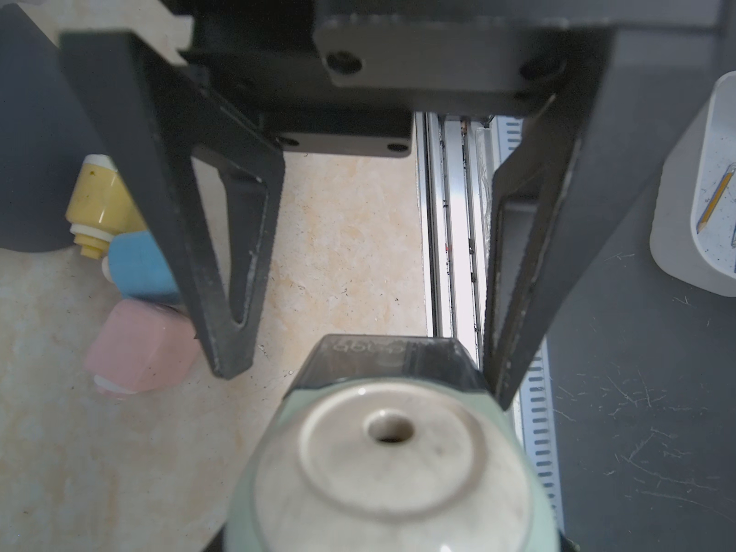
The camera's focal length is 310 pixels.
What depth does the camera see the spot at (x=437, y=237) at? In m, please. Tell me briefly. The spot at (x=437, y=237) lies at roughly 0.38 m from the camera.
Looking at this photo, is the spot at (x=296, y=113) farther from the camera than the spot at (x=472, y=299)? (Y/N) N
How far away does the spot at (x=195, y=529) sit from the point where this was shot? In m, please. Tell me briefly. The spot at (x=195, y=529) is at a depth of 0.31 m.
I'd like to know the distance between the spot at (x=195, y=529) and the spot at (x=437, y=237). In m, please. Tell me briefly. The spot at (x=437, y=237) lies at a distance from the spot at (x=195, y=529) of about 0.39 m.
